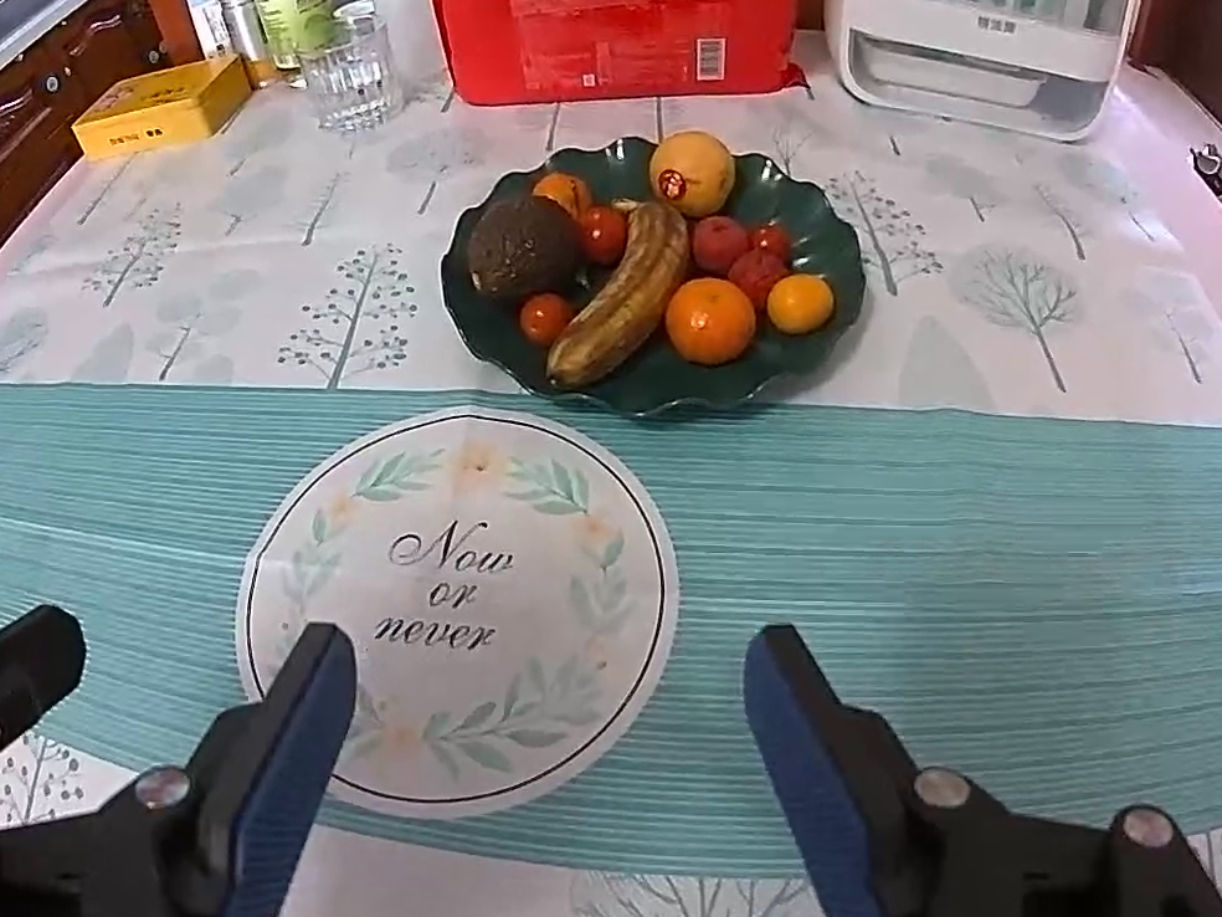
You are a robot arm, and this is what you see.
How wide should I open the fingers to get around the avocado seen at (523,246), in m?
0.064 metres.
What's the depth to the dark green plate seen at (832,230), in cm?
42.0 centimetres.
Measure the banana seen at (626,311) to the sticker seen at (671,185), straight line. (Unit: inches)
4.8 inches.
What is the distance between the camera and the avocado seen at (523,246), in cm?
39.1 centimetres.
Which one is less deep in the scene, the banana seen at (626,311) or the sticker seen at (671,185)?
The banana.
